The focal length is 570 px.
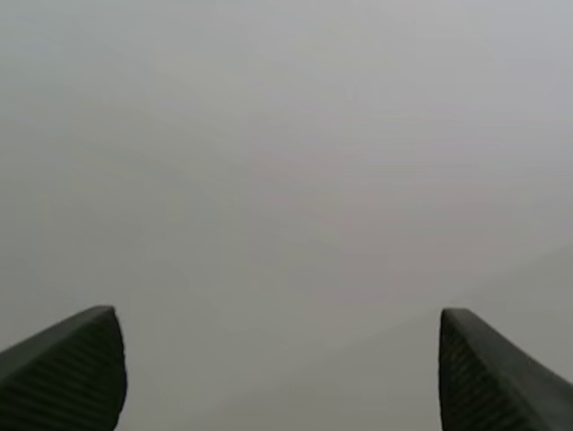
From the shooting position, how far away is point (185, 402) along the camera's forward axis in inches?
20.73

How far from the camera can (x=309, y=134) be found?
443mm

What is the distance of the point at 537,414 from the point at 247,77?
38.7cm

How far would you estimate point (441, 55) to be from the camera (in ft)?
1.37

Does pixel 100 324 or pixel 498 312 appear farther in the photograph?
pixel 498 312

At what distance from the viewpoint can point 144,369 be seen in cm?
51.8

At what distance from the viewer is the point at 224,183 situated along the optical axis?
0.46 m

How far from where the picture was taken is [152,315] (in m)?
0.50

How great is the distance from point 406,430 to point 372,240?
0.19 metres

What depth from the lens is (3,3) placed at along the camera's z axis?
0.42 m

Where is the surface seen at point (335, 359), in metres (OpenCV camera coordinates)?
(0.044, 0.126, 0.508)

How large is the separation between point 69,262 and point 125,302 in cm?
5.5

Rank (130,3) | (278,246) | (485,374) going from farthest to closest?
(278,246) → (130,3) → (485,374)

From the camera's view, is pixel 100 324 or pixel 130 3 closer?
pixel 100 324

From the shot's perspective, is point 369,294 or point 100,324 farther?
point 369,294

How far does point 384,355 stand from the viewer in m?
0.50

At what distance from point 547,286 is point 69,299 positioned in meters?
0.41

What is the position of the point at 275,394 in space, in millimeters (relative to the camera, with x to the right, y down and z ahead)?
(-9, 159, 521)

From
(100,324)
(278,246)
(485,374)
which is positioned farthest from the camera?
(278,246)

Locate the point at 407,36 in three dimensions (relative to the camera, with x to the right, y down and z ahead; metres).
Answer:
(0.091, -0.135, 0.414)

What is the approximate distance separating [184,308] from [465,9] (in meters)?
0.33

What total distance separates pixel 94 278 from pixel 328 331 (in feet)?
0.66

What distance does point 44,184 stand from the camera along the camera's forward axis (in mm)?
468
